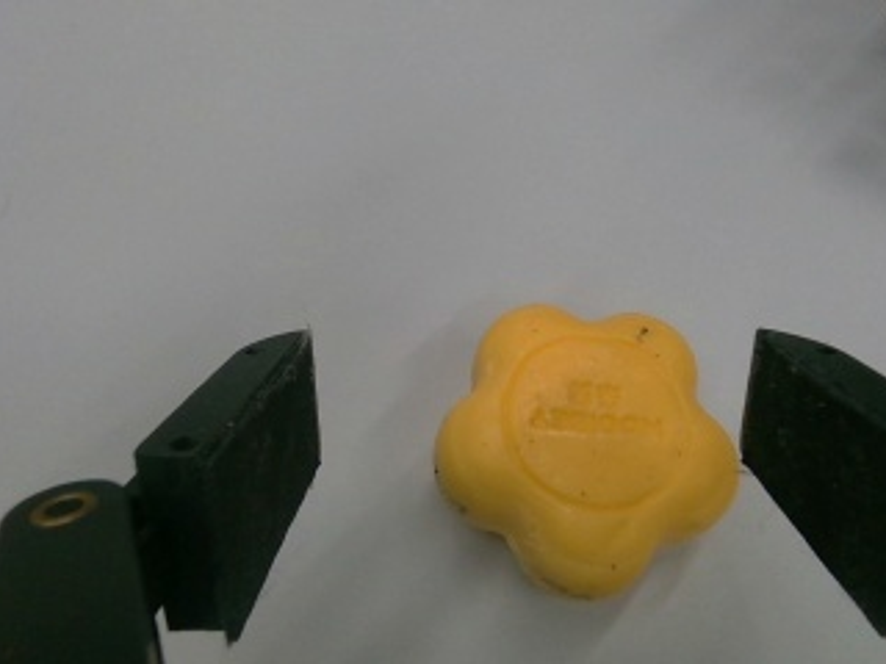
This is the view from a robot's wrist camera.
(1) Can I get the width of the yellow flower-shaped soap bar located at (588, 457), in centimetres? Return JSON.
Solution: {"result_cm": 6}
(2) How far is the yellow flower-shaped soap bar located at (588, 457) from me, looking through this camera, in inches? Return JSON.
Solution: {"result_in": 5}
